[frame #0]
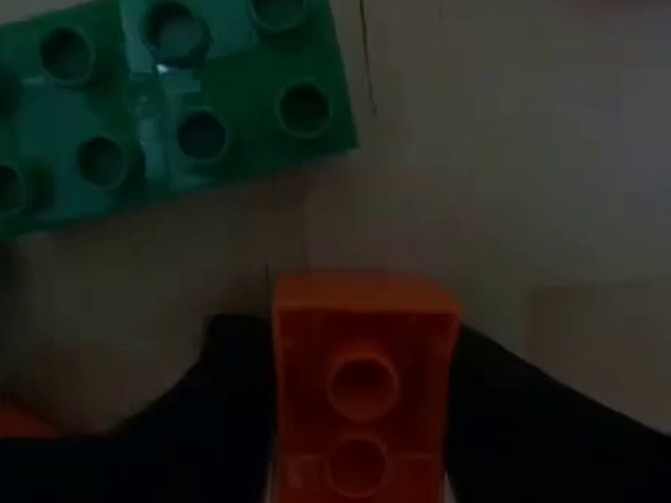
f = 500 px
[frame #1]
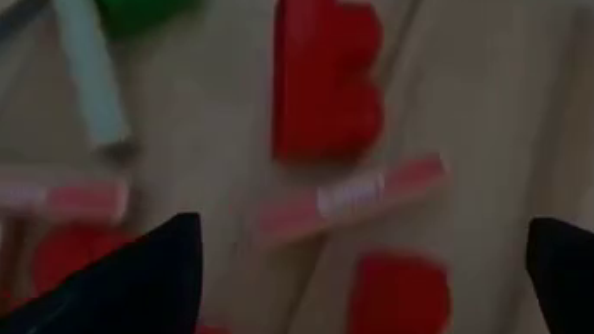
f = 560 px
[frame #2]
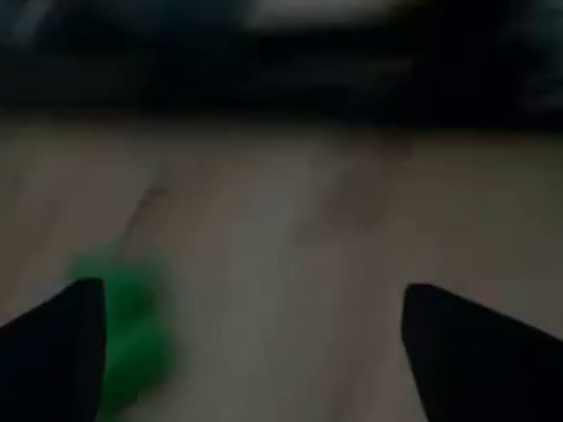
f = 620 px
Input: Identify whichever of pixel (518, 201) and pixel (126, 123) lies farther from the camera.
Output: pixel (126, 123)
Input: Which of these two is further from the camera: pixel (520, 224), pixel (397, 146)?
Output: pixel (397, 146)
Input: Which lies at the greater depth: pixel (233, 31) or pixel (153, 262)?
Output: pixel (233, 31)
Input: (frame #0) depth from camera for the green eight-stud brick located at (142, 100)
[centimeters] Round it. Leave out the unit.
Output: 8
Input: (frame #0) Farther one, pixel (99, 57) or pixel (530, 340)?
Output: pixel (530, 340)
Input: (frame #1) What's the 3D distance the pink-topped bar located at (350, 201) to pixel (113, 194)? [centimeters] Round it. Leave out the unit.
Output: 9
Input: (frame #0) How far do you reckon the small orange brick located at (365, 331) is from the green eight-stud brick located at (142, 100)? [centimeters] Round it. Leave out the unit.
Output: 5
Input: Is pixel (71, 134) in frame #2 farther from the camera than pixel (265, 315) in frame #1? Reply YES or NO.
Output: YES.
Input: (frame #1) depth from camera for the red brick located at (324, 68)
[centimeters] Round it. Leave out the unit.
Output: 21
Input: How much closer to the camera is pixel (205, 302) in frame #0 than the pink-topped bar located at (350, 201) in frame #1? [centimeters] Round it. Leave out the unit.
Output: 13
